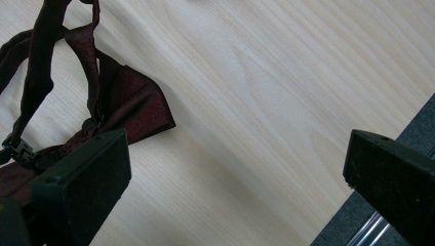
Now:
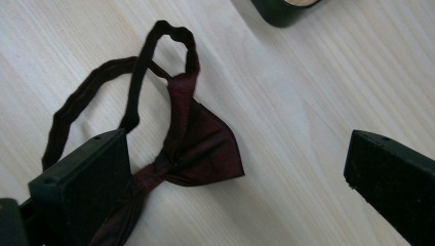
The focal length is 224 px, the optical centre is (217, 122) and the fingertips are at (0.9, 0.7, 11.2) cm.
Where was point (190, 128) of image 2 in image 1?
[112, 87]
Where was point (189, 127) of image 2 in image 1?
[110, 86]
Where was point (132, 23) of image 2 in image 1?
out of view
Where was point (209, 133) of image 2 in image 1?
[135, 91]
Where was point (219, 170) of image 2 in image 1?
[147, 124]
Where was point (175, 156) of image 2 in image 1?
[97, 114]
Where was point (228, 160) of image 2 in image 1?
[155, 113]
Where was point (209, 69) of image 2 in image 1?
[132, 30]
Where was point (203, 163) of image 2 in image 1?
[133, 121]
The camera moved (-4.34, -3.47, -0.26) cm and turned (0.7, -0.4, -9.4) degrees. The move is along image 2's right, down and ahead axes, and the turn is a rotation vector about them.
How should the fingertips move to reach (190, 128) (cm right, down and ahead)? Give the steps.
In image 1: (112, 87)
Lens distortion: small
Without the rotation = (112, 87) rotated by (-0.7, 0.4, 9.4) degrees = (121, 73)
Parallax in x = 121 − 190 = -69 px
Pixels from centre = 121 − 217 = -96 px
Depth = (focal length × move right − pixels from centre × move ahead) ÷ parallax = (224 × (-4.34) − (-96) × (-0.26)) ÷ (-69) = (-972.16 − 24.96) ÷ (-69) = -997.12 ÷ (-69) = 14.5 cm
Right of the camera = (x − centre x) × depth ÷ focal length = (190 − 217) × 14.5 ÷ 224 = -1.7 cm
Down from the camera = (y − centre y) × depth ÷ focal length = (128 − 122) × 14.5 ÷ 224 = 0.4 cm
From the fingertips = (right, down, depth) − fingertips = (-1.7, 0.4, 14.5) − (0.9, 0.7, 11.2) = (-2.6, -0.3, 3.3) cm
If I closed now, would that point be between the fingertips? no
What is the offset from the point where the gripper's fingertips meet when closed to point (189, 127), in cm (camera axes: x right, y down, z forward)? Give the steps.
In image 1: (110, 86)
Lens distortion: small
Without the rotation = (110, 86) rotated by (-0.7, 0.4, 9.4) degrees = (119, 72)
Parallax in x = 119 − 189 = -70 px
Pixels from centre = 119 − 217 = -98 px
Depth = (focal length × move right − pixels from centre × move ahead) ÷ parallax = (224 × (-4.34) − (-98) × (-0.26)) ÷ (-70) = (-972.16 − 25.48) ÷ (-70) = -997.64 ÷ (-70) = 14.3 cm
Right of the camera = (x − centre x) × depth ÷ focal length = (189 − 217) × 14.3 ÷ 224 = -1.8 cm
Down from the camera = (y − centre y) × depth ÷ focal length = (127 − 122) × 14.3 ÷ 224 = 0.3 cm
From the fingertips = (right, down, depth) − fingertips = (-1.8, 0.3, 14.3) − (0.9, 0.7, 11.2) = (-2.7, -0.4, 3.1) cm
If I closed now, would that point be between the fingertips? no
